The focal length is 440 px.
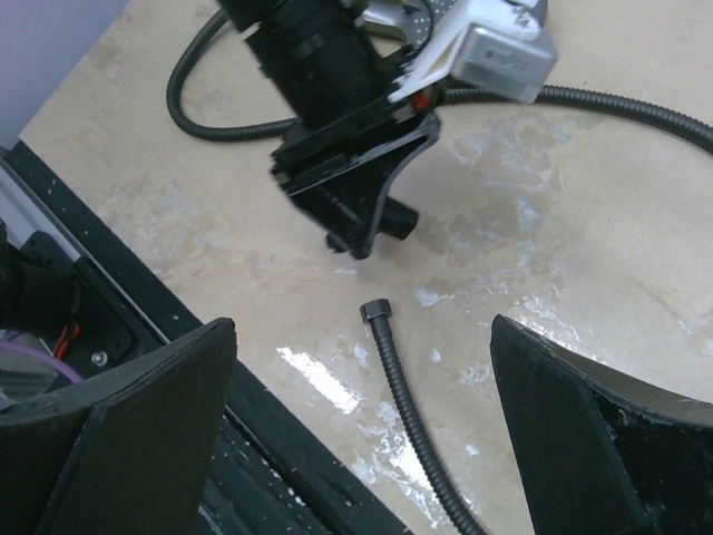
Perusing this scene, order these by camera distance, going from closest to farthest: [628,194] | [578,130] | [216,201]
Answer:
[628,194] < [578,130] < [216,201]

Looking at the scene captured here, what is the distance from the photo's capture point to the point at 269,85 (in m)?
0.452

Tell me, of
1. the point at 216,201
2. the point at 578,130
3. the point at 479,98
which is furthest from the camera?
the point at 216,201

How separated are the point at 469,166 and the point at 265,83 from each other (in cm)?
23.7

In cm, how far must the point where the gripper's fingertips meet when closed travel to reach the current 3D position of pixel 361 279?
21.7

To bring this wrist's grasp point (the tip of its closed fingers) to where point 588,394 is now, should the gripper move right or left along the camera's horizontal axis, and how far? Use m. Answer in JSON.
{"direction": "right", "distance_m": 0.044}

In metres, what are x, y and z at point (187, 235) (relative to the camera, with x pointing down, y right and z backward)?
(-0.038, -0.175, -0.430)

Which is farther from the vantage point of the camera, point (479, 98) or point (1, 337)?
point (1, 337)

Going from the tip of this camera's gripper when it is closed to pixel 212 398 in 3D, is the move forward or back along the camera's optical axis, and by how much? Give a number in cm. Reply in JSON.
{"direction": "back", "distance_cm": 2.3}

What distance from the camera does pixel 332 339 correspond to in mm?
359

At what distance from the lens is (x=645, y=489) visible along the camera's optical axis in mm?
67

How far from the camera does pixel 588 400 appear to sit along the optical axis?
8.3 centimetres

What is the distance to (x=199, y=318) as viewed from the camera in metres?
0.401

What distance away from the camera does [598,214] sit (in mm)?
326

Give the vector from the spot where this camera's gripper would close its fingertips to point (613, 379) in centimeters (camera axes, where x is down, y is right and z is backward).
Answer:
(0.4, 5.3, 5.9)

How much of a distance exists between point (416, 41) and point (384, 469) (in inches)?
13.94

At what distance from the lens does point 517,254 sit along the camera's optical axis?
335 mm

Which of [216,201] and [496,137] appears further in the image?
[216,201]

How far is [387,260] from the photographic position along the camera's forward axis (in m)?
0.364

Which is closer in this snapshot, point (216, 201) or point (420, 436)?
point (420, 436)

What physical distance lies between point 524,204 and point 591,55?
143mm

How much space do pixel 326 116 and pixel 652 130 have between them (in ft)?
0.857

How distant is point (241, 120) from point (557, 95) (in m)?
0.301

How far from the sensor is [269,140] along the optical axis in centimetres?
43.3

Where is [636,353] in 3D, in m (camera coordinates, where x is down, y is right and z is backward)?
(0.054, 0.185, -0.295)

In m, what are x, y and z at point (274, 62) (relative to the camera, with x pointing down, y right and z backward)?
(-0.105, -0.045, -0.217)

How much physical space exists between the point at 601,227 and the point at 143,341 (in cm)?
40.4
